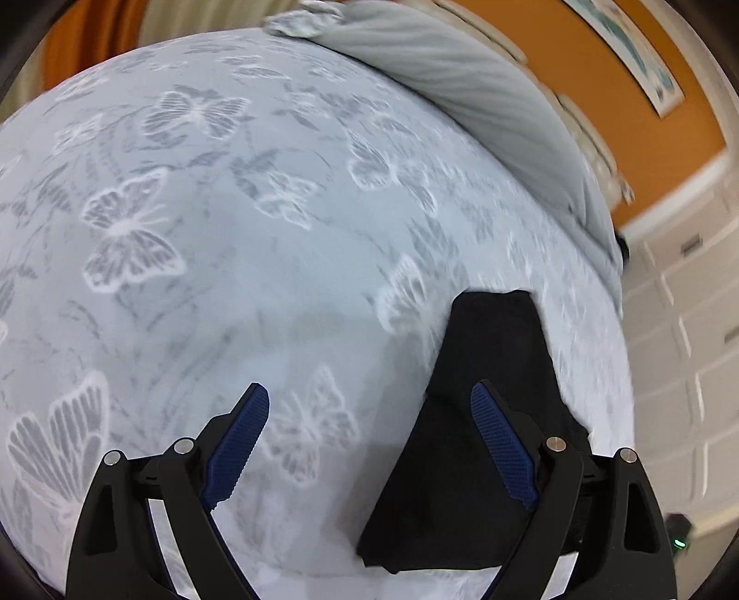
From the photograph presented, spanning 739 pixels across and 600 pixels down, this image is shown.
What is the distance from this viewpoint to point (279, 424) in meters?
0.161

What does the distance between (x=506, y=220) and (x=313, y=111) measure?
1.334 ft

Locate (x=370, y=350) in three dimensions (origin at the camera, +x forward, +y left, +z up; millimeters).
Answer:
(220, 1, -31)

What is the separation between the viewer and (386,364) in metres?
0.221

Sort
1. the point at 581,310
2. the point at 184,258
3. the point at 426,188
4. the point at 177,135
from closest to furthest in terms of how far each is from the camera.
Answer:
the point at 184,258
the point at 177,135
the point at 426,188
the point at 581,310

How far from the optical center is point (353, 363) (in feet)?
0.677

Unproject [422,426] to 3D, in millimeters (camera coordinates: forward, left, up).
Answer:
(204, -39, -89)

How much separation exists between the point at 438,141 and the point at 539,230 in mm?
346

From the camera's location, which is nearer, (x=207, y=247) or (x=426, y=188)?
(x=207, y=247)

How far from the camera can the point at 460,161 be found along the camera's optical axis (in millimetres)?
517

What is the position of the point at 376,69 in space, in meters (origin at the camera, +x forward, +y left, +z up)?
(0.590, -0.014, 0.671)

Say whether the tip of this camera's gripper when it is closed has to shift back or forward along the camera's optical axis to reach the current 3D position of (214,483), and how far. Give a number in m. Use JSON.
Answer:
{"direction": "back", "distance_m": 0.071}

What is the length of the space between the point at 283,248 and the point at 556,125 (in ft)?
2.856

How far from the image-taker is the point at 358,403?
0.640ft

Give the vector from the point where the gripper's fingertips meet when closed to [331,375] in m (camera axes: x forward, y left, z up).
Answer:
(0.063, 0.027, -0.011)

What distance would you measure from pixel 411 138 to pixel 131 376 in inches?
20.66

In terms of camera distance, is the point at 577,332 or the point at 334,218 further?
the point at 577,332

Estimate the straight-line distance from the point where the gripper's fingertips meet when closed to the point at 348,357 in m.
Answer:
0.078

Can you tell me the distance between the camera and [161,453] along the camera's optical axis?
114mm

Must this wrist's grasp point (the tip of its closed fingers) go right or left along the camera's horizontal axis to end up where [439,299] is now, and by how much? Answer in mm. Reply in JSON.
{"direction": "right", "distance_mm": 70}

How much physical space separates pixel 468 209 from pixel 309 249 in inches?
11.99

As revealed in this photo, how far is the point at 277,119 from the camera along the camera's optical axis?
28.3cm

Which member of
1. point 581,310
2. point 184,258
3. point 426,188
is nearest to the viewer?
point 184,258

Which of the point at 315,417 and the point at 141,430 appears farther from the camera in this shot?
the point at 315,417

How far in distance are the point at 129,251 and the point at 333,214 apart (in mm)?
184

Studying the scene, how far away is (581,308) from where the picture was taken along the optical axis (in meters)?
0.588

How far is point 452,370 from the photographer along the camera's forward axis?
0.766ft
